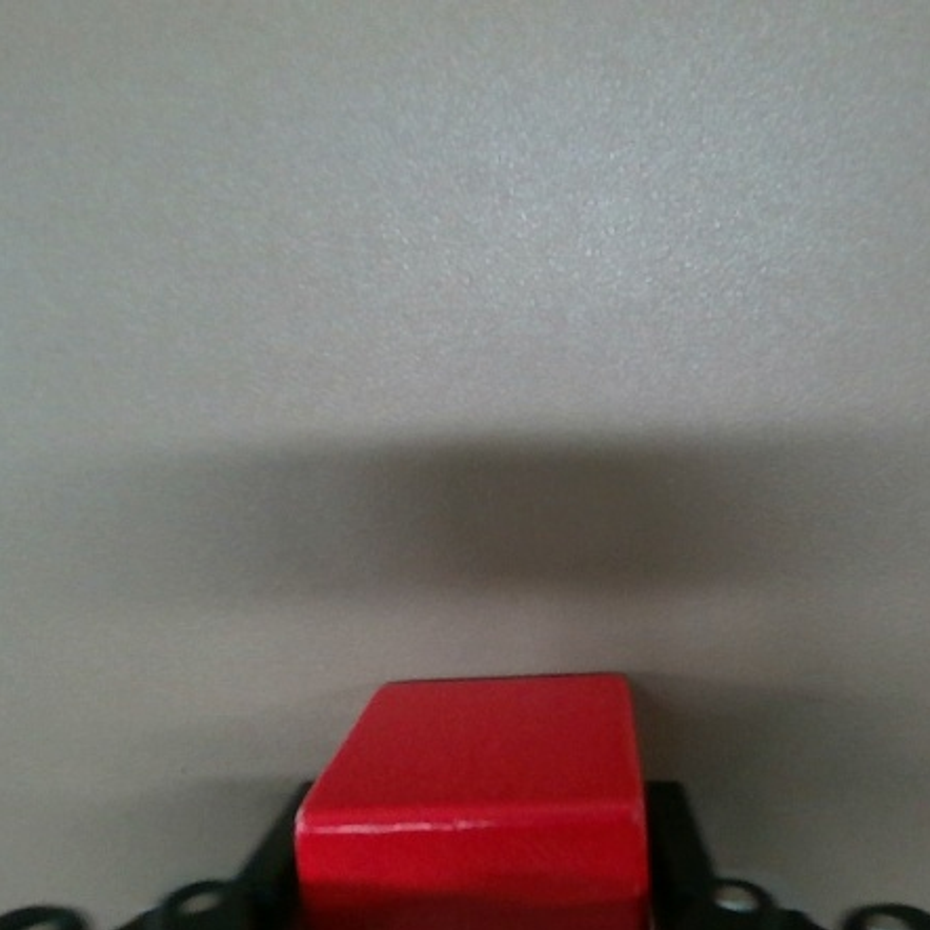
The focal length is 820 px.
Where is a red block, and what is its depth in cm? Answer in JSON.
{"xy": [472, 832], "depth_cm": 11.4}
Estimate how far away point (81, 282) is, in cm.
14.3
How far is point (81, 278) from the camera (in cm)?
14.3
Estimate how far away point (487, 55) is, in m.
0.134
